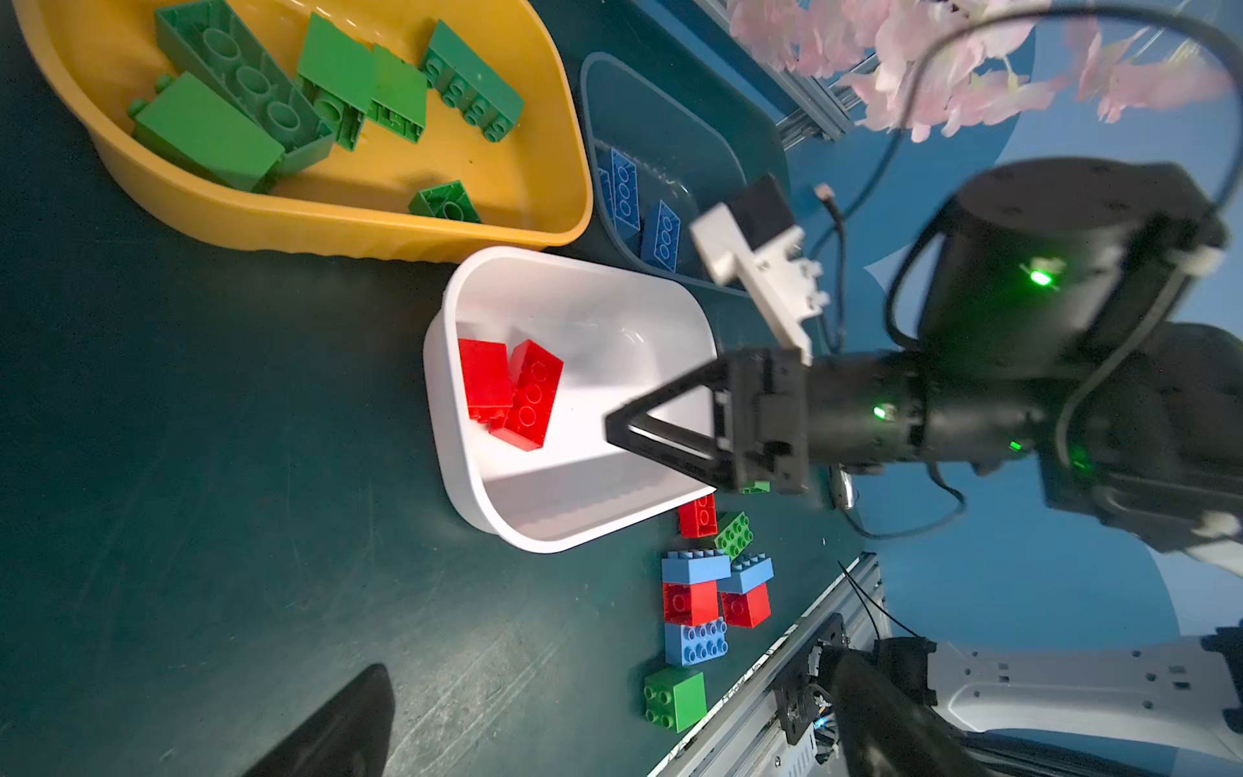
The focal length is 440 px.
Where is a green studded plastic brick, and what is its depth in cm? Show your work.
Location: (675, 697)
Edge pixels: (645, 702), (705, 697)
Size in pixels = √((705 − 645)² + (702 − 697)²) = 60 px
Physical size ≈ 4.9 cm
Distance from the camera = focal length × physical size / size in pixels = 440 × 4.9 / 60 = 35.9 cm
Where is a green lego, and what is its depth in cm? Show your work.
Location: (463, 79)
Edge pixels: (447, 104), (486, 64)
Size in pixels = √((486 − 447)² + (104 − 64)²) = 56 px
Physical size ≈ 3.6 cm
Distance from the camera = focal length × physical size / size in pixels = 440 × 3.6 / 56 = 28.3 cm
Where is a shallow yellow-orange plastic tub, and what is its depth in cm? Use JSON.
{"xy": [334, 208], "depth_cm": 18.6}
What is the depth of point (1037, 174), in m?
0.163
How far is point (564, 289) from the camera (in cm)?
29.9
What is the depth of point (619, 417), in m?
0.224
